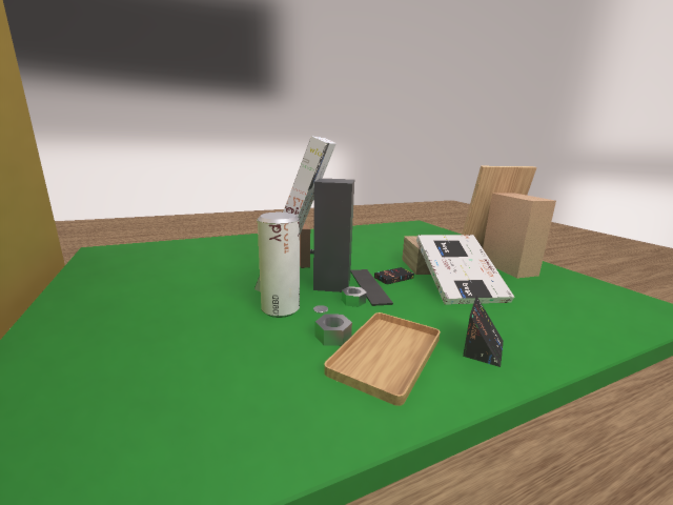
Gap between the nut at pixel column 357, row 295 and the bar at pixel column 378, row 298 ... 6 mm
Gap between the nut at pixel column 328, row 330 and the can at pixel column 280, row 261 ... 52 mm
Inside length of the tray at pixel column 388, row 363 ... 133 mm
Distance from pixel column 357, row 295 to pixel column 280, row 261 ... 128 mm
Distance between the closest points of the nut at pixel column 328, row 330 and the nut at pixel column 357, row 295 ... 64 mm
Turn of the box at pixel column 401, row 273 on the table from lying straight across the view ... 31°
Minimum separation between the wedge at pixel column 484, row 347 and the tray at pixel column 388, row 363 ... 31 mm
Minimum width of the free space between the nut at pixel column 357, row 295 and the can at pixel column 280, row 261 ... 66 mm
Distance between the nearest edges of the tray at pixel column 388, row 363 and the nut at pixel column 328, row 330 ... 7 mm
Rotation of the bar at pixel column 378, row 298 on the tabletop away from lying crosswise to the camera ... 79°
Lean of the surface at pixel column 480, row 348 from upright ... 0°
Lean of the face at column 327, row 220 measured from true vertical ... 0°
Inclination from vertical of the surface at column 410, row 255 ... 0°
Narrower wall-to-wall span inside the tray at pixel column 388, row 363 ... 82 mm
